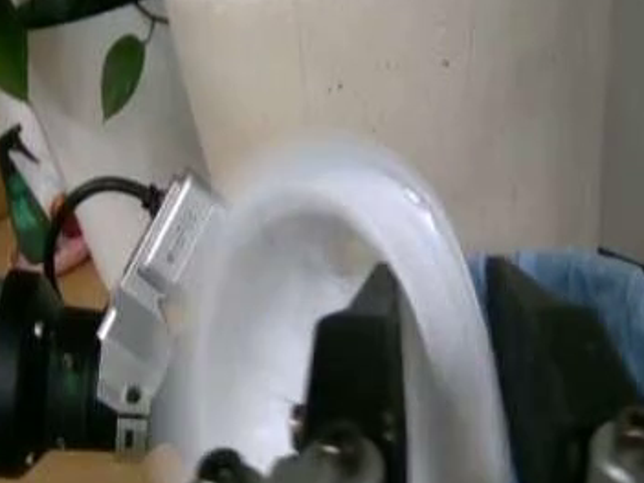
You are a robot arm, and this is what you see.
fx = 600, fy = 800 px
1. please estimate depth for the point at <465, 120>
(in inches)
16.2 in
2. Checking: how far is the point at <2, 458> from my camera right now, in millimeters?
262 mm
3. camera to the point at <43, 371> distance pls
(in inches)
10.6 in
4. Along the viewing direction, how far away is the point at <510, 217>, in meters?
0.443 m
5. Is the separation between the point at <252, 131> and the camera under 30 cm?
nope
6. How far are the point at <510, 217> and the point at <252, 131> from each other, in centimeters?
20.5 cm
